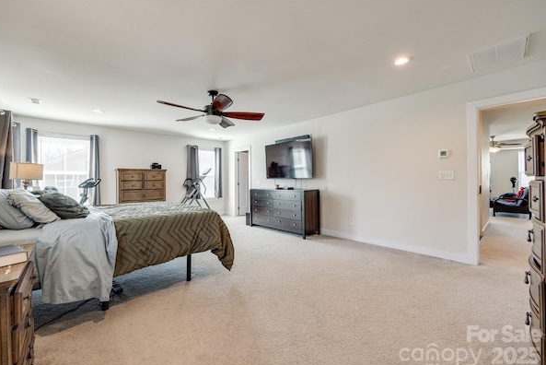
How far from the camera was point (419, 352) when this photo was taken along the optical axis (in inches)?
63.2

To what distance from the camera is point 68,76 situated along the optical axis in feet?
9.48

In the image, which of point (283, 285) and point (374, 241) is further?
point (374, 241)

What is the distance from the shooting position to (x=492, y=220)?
6.47 metres

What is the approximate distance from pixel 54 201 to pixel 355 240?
13.9 feet

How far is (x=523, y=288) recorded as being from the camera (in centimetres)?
251

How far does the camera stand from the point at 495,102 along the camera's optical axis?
3.05 m

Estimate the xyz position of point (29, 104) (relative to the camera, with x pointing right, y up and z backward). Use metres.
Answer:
(-4.04, 1.29, -3.96)

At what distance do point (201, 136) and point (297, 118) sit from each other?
3.24 m

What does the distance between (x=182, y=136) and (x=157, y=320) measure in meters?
5.69

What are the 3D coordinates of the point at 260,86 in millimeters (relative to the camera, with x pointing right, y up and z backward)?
(-177, 1293, -3298)

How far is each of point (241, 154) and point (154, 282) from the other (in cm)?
539

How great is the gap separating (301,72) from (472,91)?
2.24 metres

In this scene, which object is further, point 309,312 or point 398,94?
point 398,94

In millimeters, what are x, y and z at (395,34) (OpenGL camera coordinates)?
(1074, 1298, -2187)

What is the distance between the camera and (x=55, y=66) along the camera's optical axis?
265cm

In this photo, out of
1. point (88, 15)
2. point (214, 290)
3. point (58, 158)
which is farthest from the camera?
point (58, 158)

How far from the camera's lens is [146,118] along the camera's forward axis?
15.9ft

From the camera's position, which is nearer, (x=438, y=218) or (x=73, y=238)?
(x=73, y=238)

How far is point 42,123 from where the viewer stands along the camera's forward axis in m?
4.89

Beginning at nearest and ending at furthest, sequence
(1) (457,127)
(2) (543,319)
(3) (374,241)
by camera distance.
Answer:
(2) (543,319)
(1) (457,127)
(3) (374,241)

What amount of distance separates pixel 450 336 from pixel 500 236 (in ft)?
14.1

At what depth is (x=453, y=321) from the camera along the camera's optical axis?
6.41ft
